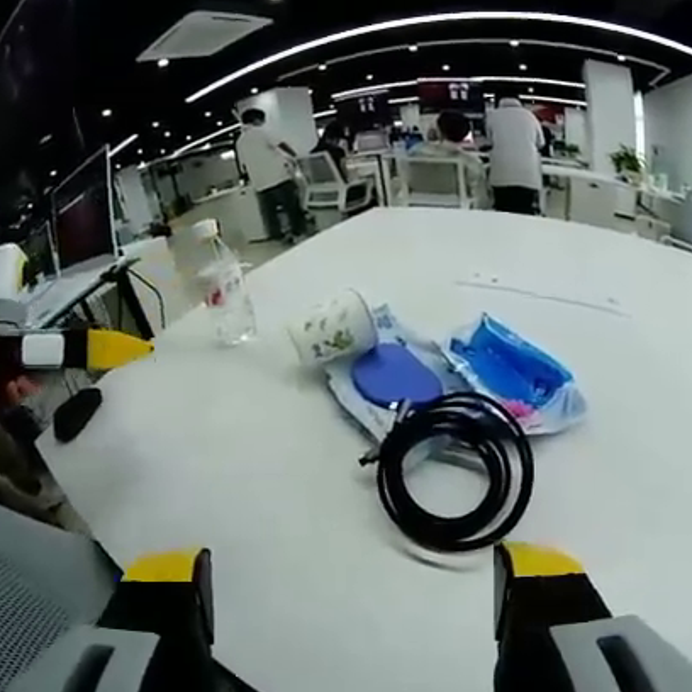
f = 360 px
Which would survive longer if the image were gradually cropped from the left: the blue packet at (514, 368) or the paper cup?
The blue packet

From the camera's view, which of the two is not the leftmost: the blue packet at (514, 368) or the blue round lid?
The blue packet

